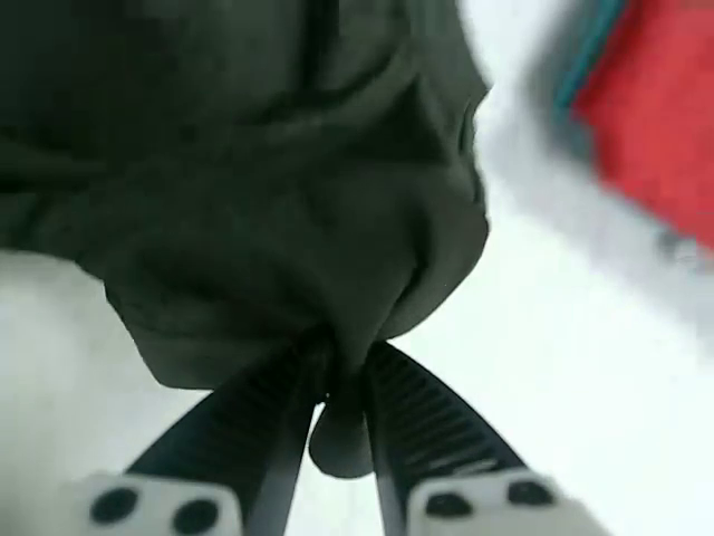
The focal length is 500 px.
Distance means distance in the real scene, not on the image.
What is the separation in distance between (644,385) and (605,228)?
2.92 inches

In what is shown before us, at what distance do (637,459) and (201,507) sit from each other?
222 mm

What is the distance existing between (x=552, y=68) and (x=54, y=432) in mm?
245

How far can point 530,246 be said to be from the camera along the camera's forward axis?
8.37 inches

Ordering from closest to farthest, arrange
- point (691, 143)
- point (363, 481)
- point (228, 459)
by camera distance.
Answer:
1. point (228, 459)
2. point (691, 143)
3. point (363, 481)

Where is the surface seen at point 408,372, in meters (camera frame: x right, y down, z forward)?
(0.010, 0.024, 0.118)

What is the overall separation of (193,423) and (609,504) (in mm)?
212

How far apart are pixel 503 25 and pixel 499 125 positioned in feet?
0.125

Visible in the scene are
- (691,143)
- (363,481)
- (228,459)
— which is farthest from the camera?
(363,481)

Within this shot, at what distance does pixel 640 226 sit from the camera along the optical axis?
217 millimetres

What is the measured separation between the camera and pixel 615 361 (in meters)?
0.223

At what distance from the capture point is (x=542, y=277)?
21.5 cm

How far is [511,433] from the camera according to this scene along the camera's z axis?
0.221 m

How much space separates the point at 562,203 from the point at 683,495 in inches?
5.93

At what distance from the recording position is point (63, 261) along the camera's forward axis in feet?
0.626

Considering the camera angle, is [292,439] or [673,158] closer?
[292,439]

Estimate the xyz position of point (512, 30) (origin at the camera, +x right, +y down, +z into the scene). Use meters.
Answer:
(0.057, -0.094, 0.199)

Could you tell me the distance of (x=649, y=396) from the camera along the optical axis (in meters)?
0.227

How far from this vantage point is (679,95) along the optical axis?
0.573 ft

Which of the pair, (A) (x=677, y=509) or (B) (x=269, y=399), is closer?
(B) (x=269, y=399)

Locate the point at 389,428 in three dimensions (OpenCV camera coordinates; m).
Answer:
(0.004, 0.031, 0.097)

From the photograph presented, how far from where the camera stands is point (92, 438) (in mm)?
199
